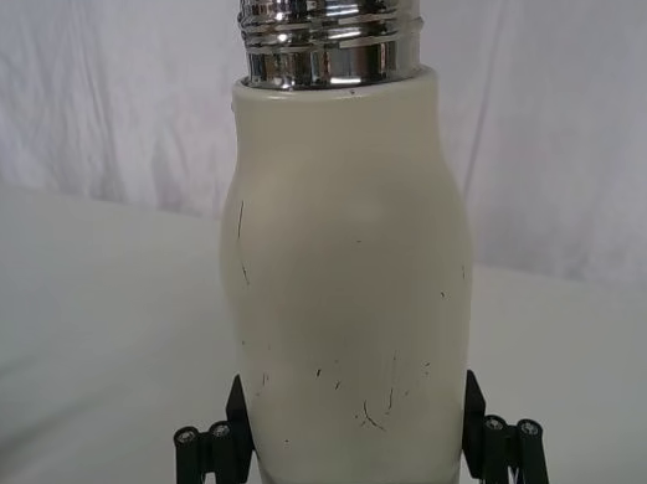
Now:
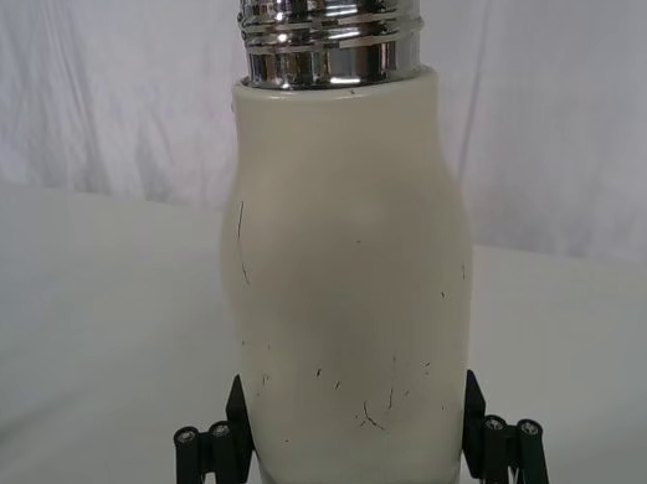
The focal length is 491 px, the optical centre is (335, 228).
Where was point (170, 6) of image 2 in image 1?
[192, 26]
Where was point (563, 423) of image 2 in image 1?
[557, 441]
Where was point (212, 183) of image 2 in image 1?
[225, 195]
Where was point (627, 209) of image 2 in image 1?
[626, 235]
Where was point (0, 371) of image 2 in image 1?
[25, 373]
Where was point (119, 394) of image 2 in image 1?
[138, 398]
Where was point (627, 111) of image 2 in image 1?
[627, 142]
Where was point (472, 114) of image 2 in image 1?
[479, 140]
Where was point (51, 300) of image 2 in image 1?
[71, 306]
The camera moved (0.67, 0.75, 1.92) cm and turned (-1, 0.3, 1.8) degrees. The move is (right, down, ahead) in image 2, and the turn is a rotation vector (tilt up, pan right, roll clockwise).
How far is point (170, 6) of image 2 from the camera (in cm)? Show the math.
Same point in image 1: (192, 26)
Lens distortion: small
Without the rotation = (192, 26) rotated by (1, -0.3, -1.8) degrees = (182, 20)
Disparity in y = 20 - 6 = 14 px
Pixels from centre = 20 - 228 = -208 px
Depth = (focal length * move down - pixels from centre * move ahead) / disparity = (491 * 0.75 - (-208) * 1.92) / 14 = (368.25 - (-399.36)) / 14 = 767.61 / 14 = 54.8 cm
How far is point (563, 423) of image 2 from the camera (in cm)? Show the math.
Same point in image 1: (557, 441)
Lens distortion: small
Without the rotation = (557, 441) rotated by (1, -0.3, -1.8) degrees = (559, 423)
Disparity in x = 559 - 563 = -4 px, too small to triangulate
Depth ~ 26.6 cm
